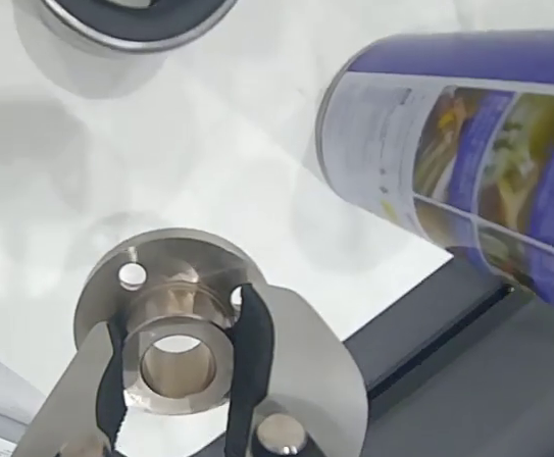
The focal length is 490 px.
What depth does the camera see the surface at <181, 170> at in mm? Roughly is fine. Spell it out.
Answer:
One hundred ninety millimetres.
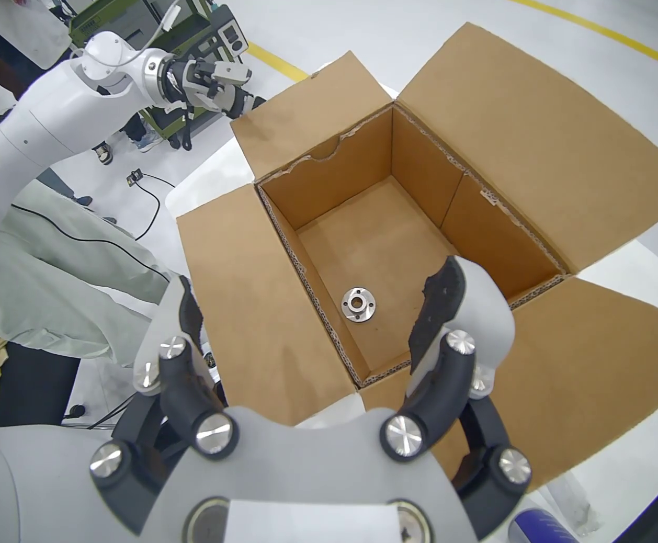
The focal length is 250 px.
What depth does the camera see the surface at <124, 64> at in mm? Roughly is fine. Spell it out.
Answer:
Three hundred two millimetres.
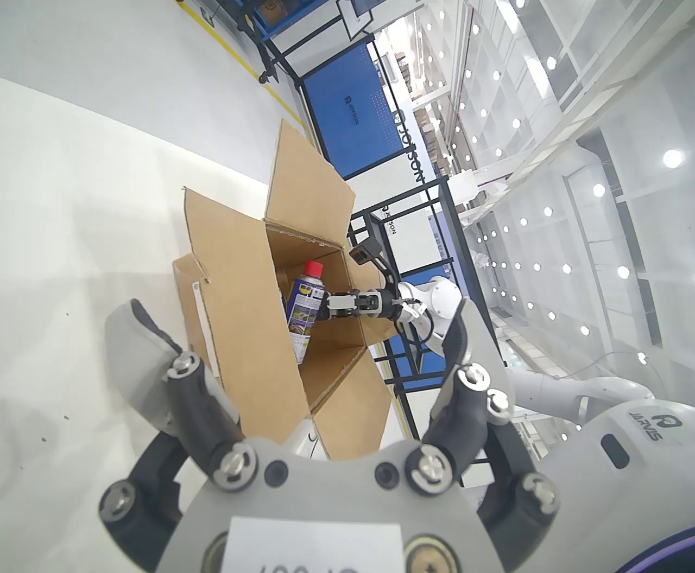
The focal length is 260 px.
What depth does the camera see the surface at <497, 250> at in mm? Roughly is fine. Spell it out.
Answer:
Six thousand seventy-five millimetres.
